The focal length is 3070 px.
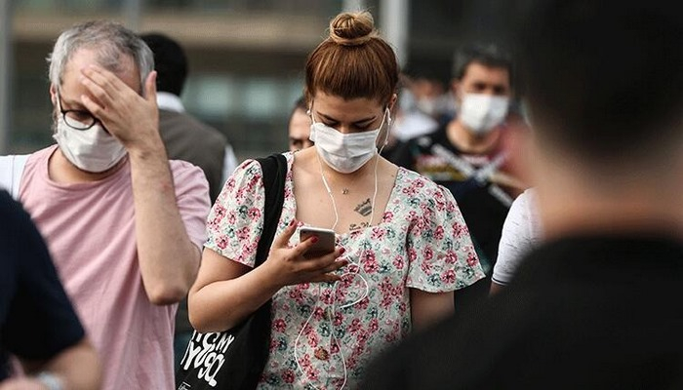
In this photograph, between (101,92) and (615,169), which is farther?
(101,92)

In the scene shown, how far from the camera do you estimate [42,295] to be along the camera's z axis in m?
5.46

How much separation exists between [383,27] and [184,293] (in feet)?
105

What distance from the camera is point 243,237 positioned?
7641 mm

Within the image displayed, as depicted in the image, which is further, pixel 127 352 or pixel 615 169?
pixel 127 352

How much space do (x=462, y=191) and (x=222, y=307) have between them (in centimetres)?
594

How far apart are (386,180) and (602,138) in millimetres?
4708

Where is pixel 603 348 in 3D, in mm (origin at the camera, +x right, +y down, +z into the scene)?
(277, 162, 3244)

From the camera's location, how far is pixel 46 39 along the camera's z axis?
62.5m

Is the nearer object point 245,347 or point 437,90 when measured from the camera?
point 245,347

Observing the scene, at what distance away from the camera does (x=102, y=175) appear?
7.88 meters

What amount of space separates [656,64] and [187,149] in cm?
842

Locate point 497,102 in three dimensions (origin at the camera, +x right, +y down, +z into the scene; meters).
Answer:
(0.76, -0.45, 14.95)

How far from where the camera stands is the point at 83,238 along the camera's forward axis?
7.62 metres

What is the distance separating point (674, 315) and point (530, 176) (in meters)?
0.39

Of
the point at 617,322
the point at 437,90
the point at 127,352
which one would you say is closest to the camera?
the point at 617,322

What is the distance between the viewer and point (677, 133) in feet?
11.2

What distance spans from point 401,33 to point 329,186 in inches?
1146

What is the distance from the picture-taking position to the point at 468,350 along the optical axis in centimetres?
337

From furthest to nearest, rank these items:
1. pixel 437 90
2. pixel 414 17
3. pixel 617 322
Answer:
pixel 414 17
pixel 437 90
pixel 617 322

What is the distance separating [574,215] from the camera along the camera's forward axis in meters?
3.38

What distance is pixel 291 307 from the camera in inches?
301

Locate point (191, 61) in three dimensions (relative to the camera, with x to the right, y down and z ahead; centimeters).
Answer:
(-314, -279, 6437)
